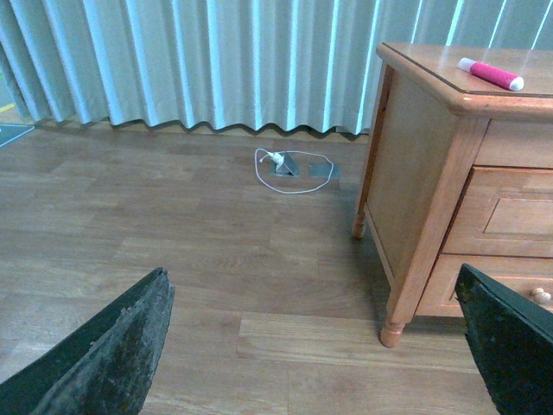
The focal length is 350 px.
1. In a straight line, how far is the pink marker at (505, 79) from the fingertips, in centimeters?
43.8 cm
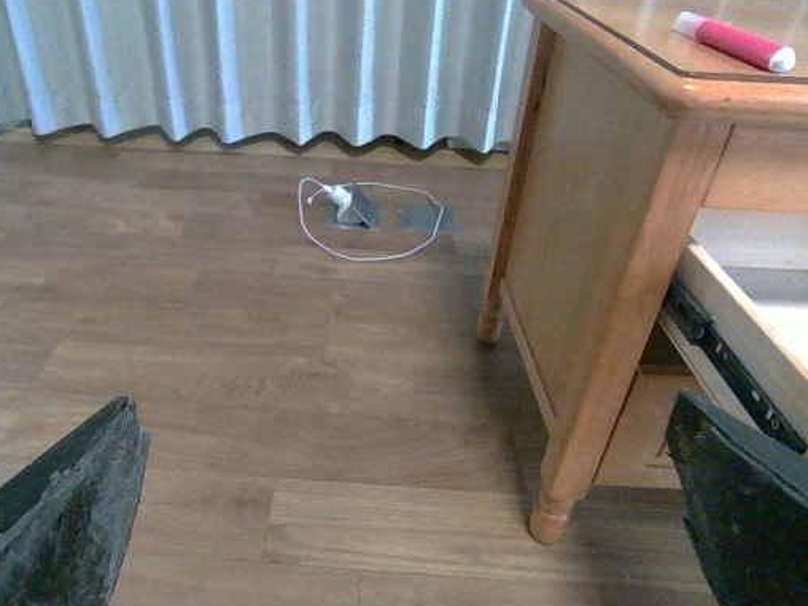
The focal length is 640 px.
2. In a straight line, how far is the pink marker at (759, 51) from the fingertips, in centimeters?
43.8 cm
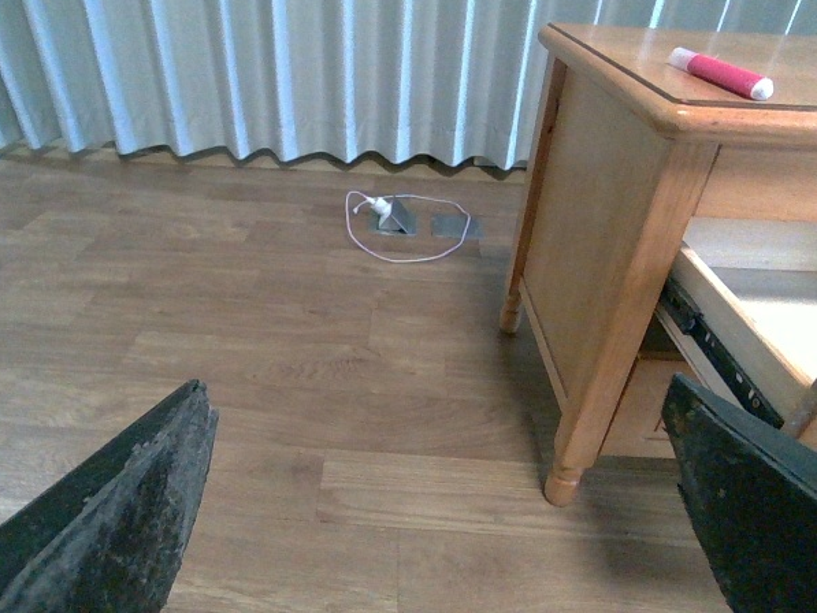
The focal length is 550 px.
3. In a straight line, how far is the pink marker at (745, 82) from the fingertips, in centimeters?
43.5 cm
